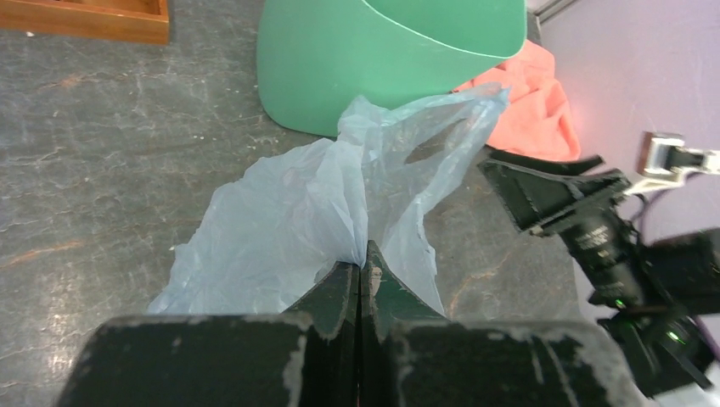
Input: So how far away from us is the spot at pixel (176, 192) in this picture? Roughly is fine.
Output: 41 cm
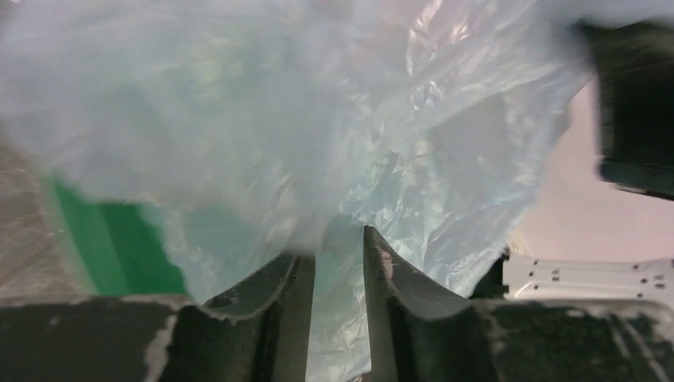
Input: So how far away from us is the spot at pixel (377, 313) in this picture? Roughly is fine.
Output: 9 cm
